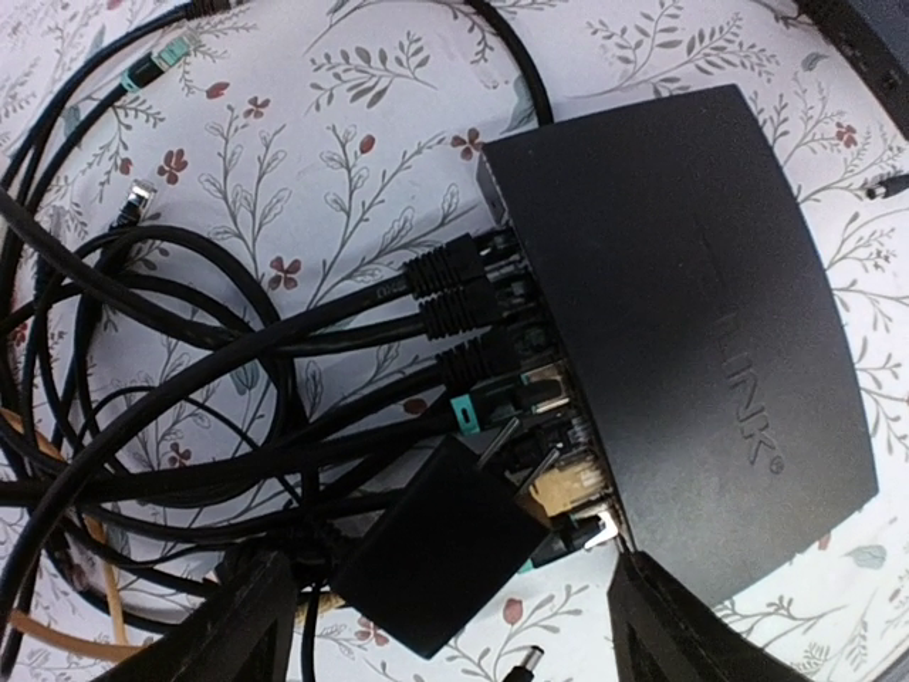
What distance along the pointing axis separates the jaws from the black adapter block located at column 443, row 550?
Roughly 0.012 m

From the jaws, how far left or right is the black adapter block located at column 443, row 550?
0.002 m left

